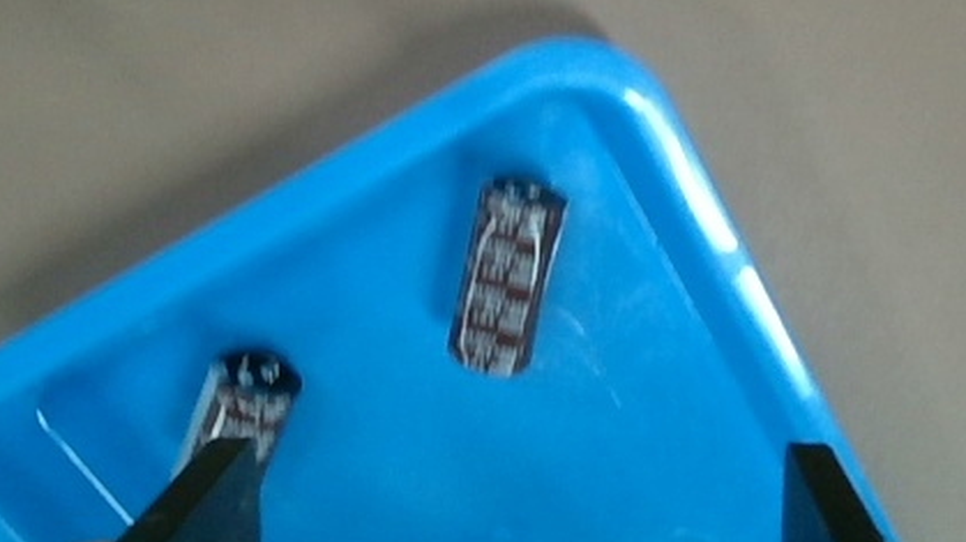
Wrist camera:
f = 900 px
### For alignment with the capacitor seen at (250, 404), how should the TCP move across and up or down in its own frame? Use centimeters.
Left by 9.3 cm and down by 2.8 cm.

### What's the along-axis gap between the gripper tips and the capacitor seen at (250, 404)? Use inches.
4.5 in.

